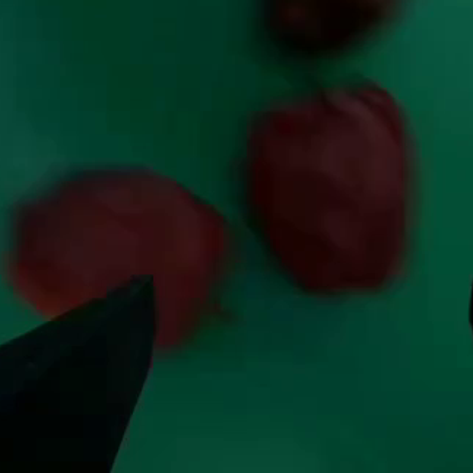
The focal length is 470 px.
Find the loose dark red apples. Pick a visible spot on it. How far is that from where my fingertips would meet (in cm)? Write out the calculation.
Where the fingertips would meet: at (320, 293), depth ≈ 10.9 cm
Loose dark red apples: at (330, 187), depth ≈ 17.0 cm
Forward = object depth − fingertip depth = 17.0 − 10.9 = 6.1 cm
Right of the fingertips ≈ 1.0 cm
Down from the fingertips ≈ -2.7 cm
Distance = √(forward² + right² + down²) = √(6.1² + 1.0² + (-2.7)²) = 6.7 cm
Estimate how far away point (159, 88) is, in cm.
22.1
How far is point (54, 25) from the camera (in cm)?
21.8
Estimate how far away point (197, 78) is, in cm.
22.4
